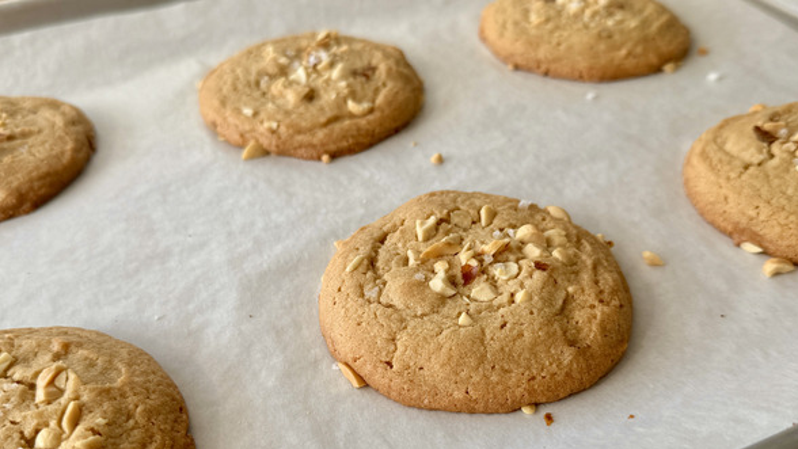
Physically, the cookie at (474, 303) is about 0.08 meters in length.
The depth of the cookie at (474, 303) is 0.29 meters.
